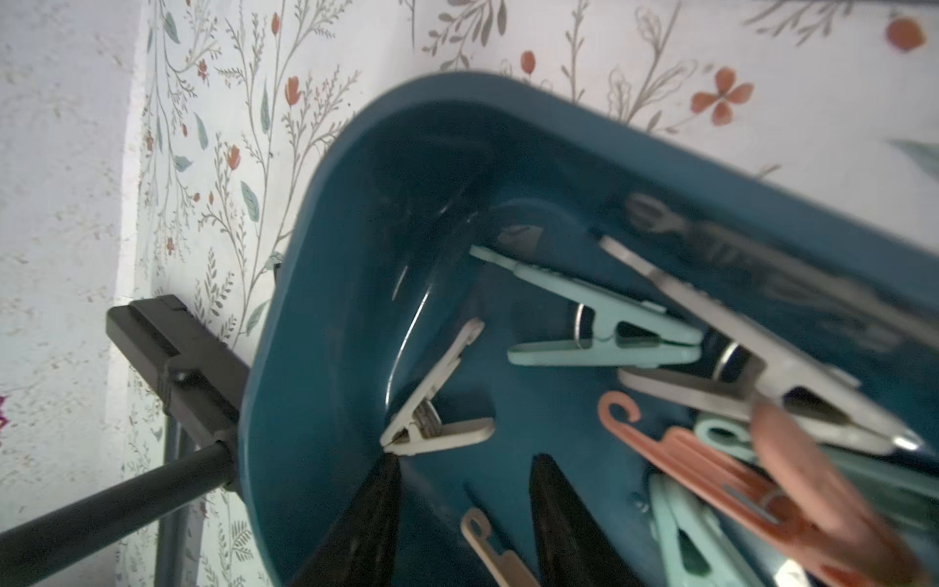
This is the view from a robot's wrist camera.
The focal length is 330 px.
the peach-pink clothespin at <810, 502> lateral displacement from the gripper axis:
7.7 cm right
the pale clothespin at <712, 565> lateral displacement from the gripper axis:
6.9 cm right
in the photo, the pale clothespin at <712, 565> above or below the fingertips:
below
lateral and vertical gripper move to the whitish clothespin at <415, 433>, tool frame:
2.3 cm left; 2.9 cm down
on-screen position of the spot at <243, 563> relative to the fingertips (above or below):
below
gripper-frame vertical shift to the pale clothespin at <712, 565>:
1.9 cm down
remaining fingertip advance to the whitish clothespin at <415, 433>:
3.9 cm
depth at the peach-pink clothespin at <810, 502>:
7.4 cm
